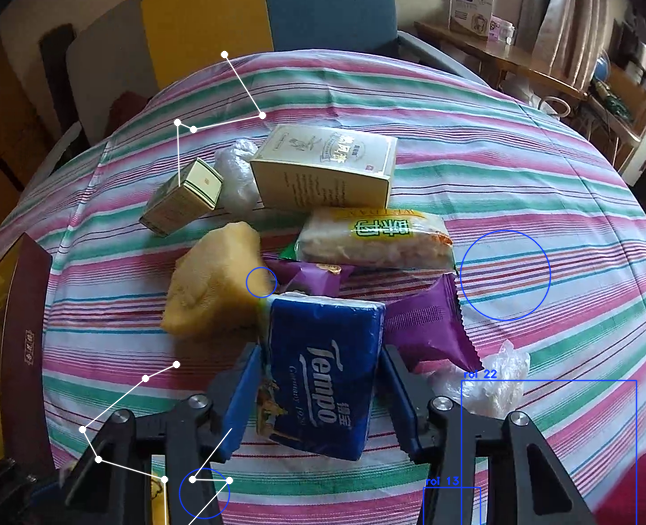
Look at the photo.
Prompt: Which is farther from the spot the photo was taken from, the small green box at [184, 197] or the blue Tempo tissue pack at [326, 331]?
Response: the small green box

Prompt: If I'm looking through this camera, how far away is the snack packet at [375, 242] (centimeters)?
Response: Approximately 15.3 cm.

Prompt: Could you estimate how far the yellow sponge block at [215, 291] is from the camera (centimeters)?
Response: 12.8 cm from the camera.

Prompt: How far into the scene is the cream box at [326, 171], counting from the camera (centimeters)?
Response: Around 16.9 cm.

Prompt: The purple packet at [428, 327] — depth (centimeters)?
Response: It's 12.5 cm away.

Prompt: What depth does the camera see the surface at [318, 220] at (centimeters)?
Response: 17.6 cm from the camera.

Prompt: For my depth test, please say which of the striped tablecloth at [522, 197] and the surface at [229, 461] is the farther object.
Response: Probably the striped tablecloth at [522, 197].

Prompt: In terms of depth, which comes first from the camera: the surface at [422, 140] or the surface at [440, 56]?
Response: The surface at [422, 140] is nearer the lens.

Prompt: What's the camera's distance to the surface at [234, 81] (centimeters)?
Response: I'd say 28.3 cm.

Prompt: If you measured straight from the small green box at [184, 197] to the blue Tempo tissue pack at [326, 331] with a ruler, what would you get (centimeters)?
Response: 13.7 cm

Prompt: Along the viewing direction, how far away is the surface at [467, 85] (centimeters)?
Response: 32.4 cm or so.

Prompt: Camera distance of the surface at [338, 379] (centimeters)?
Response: 10.3 cm or so.

